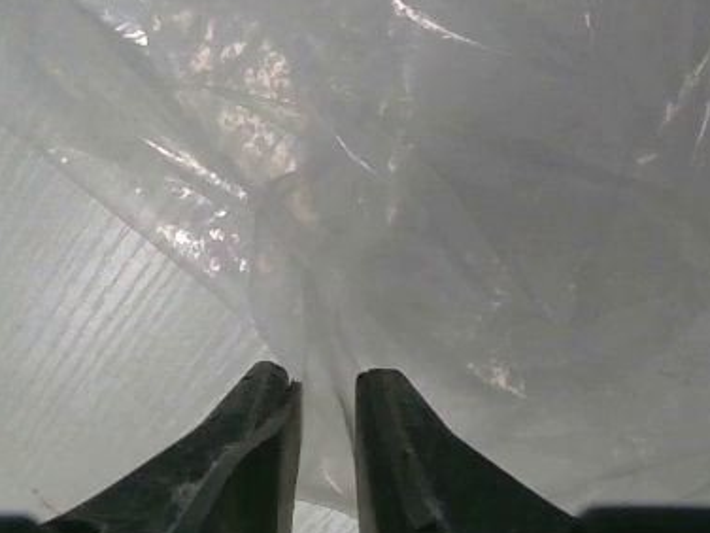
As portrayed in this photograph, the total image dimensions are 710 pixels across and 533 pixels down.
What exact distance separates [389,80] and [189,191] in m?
0.06

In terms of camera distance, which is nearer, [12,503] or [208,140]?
[208,140]

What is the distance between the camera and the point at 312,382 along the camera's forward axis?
8.14 inches

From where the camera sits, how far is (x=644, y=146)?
188 millimetres

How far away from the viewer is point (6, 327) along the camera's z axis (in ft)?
0.69

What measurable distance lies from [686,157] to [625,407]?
6.2 cm

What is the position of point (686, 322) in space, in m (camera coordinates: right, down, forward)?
(0.080, 0.014, 0.197)

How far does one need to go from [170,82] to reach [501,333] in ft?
0.33

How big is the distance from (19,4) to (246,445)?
0.452ft

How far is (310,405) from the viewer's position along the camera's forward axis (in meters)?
0.21

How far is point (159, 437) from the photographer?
21.4 cm

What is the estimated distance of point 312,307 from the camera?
20.3cm

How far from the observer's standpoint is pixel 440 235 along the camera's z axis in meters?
0.20

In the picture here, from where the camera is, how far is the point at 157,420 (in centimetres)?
21.3

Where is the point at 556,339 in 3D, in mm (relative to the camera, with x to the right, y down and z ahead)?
(49, 18, 200)

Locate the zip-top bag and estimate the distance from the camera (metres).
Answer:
(452, 118), 0.189 metres
